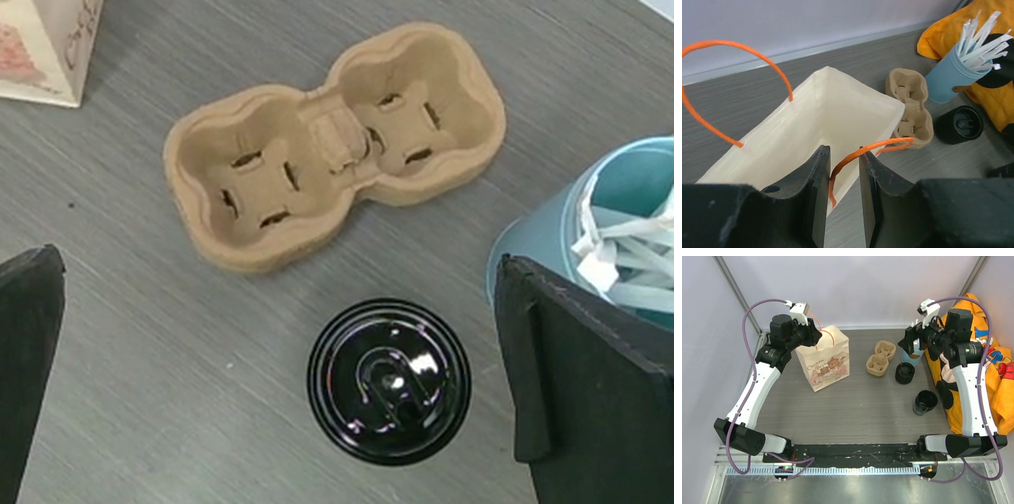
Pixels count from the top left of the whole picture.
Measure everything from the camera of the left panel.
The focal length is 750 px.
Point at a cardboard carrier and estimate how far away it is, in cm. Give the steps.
Location: (335, 147)
Edge pixels: (180, 211), (492, 84)
Span in the image = √((492 − 180)² + (211 − 84)²) = 337 px
Actual span ≈ 21.4 cm
Distance = focal length × actual span ÷ span in the image = 750 × 21.4 ÷ 337 = 47.6 cm
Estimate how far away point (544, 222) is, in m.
0.423
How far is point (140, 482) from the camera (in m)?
0.472
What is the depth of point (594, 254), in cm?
31.5
